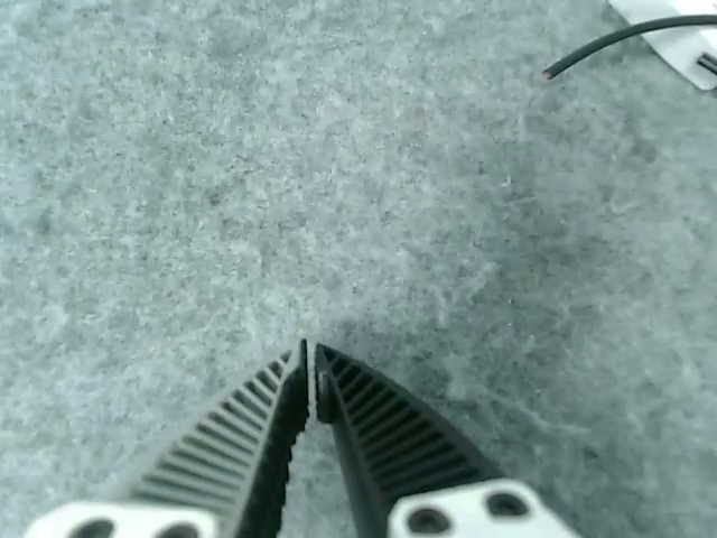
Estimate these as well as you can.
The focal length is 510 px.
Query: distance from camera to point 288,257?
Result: 153 mm
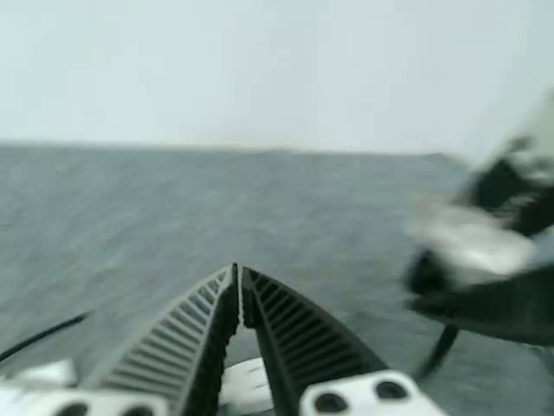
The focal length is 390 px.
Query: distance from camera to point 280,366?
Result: 80 mm
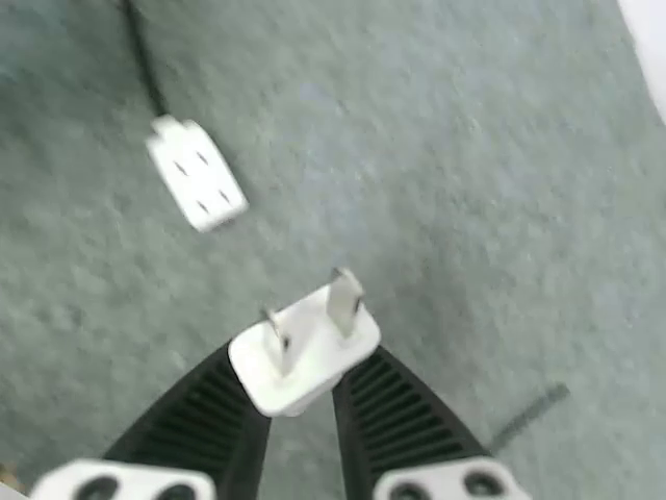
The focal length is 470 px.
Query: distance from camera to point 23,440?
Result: 240 mm
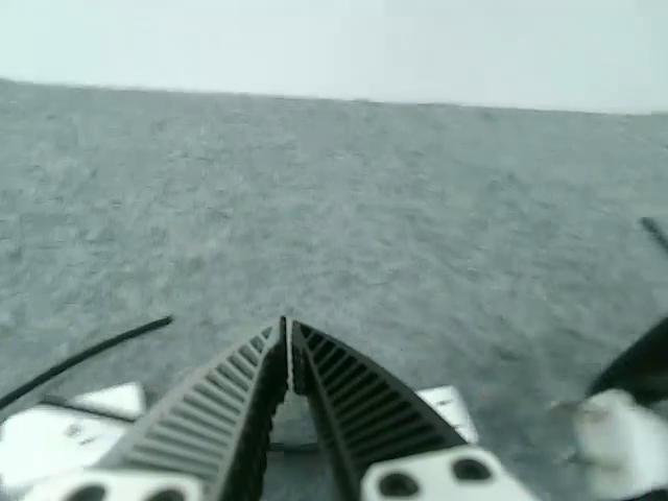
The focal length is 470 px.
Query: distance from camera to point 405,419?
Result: 85 mm
